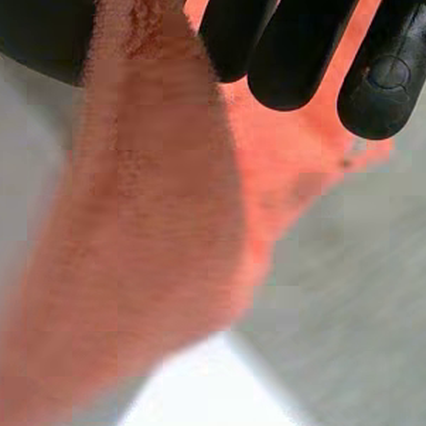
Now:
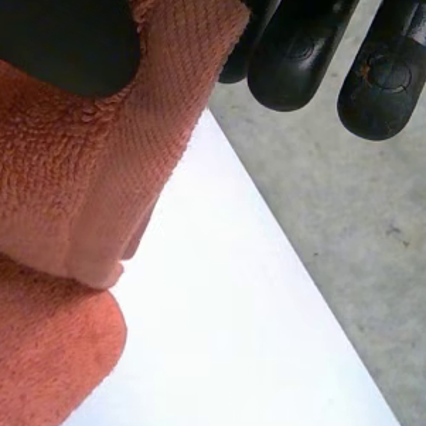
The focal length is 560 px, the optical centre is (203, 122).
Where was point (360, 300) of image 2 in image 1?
[286, 349]
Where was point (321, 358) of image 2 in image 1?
[251, 414]
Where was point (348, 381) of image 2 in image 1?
out of view
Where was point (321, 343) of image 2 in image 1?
[251, 399]
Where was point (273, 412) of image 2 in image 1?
out of view
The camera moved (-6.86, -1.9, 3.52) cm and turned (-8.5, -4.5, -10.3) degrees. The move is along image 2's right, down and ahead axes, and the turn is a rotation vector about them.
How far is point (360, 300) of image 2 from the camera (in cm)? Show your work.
In image 1: (286, 349)
Lens distortion: small
Without the rotation = (286, 349) rotated by (8.5, 4.5, 10.3) degrees = (293, 274)
Disparity in x = 293 - 360 = -67 px
Pixels from centre = 293 - 203 = 90 px
Depth = (focal length * move right - pixels from centre * move ahead) / disparity = (560 * (-6.86) - 90 * 3.52) / (-67) = (-3841.6 - 316.8) / (-67) = -4158.4 / (-67) = 62.1 cm
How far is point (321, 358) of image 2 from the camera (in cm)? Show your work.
In image 1: (251, 414)
Lens distortion: small
Without the rotation = (251, 414) rotated by (8.5, 4.5, 10.3) degrees = (248, 324)
Disparity in x = 248 - 321 = -73 px
Pixels from centre = 248 - 203 = 45 px
Depth = (focal length * move right - pixels from centre * move ahead) / disparity = (560 * (-6.86) - 45 * 3.52) / (-73) = (-3841.6 - 158.4) / (-73) = -4000 / (-73) = 54.8 cm
